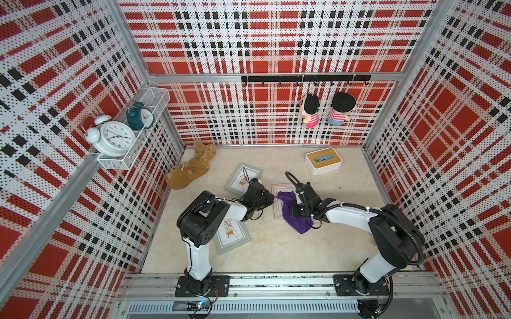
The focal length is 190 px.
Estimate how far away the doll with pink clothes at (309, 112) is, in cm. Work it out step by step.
Physical size ~ 16.7 cm
Endpoints: (309, 95), (309, 128)
Size in the image = 128 - 95 = 33 px
Depth = focal length * physical size / size in the image = 190 * 16.7 / 33 = 96.2 cm
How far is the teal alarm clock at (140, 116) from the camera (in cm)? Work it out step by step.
Physical size ~ 11.7 cm
Endpoints: (140, 101), (140, 131)
Size in the image = 131 - 101 = 30 px
Depth = focal length * physical size / size in the image = 190 * 11.7 / 30 = 74.1 cm
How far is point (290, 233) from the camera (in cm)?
89.4
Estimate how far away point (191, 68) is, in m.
0.896
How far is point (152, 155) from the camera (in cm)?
97.1
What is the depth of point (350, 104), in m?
0.947
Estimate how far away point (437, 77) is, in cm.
76.1
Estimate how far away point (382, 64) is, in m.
0.888
